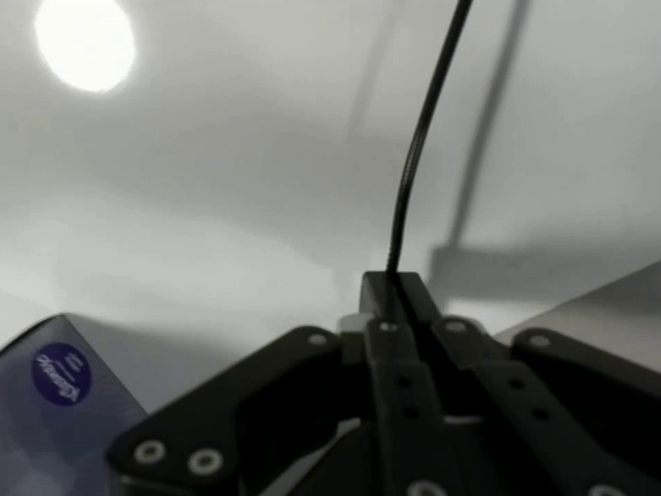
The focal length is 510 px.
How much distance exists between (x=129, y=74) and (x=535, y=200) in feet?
0.511

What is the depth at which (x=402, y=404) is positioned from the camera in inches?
3.60

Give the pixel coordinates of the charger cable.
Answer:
(415,147)

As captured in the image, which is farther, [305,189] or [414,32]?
[305,189]

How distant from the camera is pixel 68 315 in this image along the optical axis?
0.808ft

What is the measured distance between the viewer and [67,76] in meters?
0.195

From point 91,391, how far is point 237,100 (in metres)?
0.158

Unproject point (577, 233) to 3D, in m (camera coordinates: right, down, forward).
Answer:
(0.086, -0.005, 0.180)

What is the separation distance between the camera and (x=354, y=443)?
0.298 ft

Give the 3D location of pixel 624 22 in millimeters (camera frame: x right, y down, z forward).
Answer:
(86, -66, 153)

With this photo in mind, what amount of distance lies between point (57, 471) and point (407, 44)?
0.217 metres

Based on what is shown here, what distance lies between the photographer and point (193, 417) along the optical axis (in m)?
0.092

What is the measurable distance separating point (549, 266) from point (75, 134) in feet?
0.633

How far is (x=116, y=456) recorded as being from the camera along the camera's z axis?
3.20 inches

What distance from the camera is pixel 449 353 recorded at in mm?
119

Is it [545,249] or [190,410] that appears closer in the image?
[190,410]

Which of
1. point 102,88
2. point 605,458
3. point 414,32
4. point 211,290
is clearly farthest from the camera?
point 211,290

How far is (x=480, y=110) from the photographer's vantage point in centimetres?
17.0
